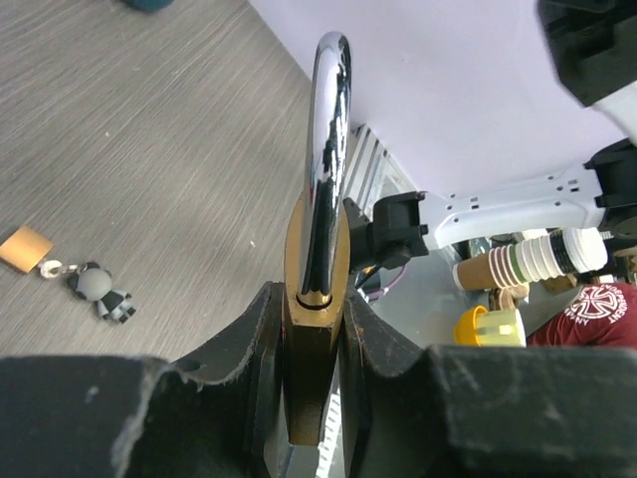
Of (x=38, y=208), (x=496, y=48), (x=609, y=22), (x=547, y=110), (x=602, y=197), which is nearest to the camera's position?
(x=609, y=22)

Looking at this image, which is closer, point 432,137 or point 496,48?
point 496,48

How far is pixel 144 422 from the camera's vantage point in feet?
0.115

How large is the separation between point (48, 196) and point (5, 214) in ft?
0.112

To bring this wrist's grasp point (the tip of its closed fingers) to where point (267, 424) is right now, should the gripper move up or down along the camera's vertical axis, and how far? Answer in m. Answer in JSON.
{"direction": "down", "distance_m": 0.026}

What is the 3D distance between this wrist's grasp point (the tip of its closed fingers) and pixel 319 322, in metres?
0.053

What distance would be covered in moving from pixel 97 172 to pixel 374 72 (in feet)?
1.679

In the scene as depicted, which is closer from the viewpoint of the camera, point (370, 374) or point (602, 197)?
point (370, 374)

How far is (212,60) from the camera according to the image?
520 millimetres

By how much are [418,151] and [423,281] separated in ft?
0.876

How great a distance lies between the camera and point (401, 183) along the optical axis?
32.88 inches

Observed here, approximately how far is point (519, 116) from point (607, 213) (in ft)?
1.203

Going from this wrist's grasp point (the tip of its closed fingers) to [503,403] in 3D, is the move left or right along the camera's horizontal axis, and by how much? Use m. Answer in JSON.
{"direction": "right", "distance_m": 0.018}

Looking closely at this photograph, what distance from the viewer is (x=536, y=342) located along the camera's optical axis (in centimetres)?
222.7

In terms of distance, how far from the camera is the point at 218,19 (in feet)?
1.813

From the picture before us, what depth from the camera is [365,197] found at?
2.322ft

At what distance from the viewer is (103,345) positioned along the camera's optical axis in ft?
1.073

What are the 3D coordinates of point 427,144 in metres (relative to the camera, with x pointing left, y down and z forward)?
(-0.219, -0.195, 0.792)

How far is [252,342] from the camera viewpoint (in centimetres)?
8.7

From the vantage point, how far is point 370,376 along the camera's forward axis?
69mm

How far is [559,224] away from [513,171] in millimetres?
401

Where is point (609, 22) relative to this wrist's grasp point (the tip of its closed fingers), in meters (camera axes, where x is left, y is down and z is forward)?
(-0.168, -0.142, 0.070)

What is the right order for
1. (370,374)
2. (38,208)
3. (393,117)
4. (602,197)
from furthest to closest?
1. (393,117)
2. (602,197)
3. (38,208)
4. (370,374)

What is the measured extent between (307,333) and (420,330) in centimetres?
66.9

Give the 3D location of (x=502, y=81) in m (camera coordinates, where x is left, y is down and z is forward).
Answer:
(-0.309, -0.271, 0.656)

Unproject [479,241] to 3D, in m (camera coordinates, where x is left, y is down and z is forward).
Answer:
(-0.425, 0.001, 1.036)

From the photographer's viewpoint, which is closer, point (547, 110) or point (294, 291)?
point (294, 291)
